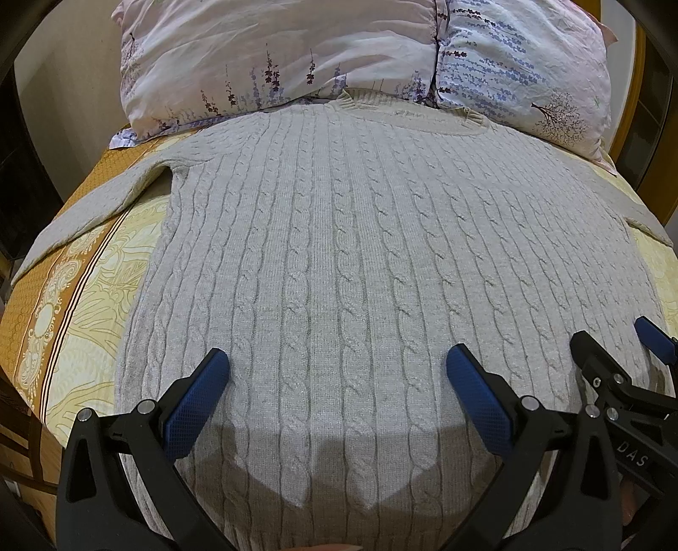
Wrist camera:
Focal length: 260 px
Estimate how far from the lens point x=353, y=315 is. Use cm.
Its depth is about 12.2 cm.

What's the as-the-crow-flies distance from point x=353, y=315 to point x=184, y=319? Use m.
About 0.088 m apart.

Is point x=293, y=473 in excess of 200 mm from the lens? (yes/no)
No

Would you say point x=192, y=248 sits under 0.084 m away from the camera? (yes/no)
No

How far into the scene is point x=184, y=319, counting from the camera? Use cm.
It's about 11.9 cm away.

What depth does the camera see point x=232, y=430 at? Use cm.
The depth is 8.9 cm.

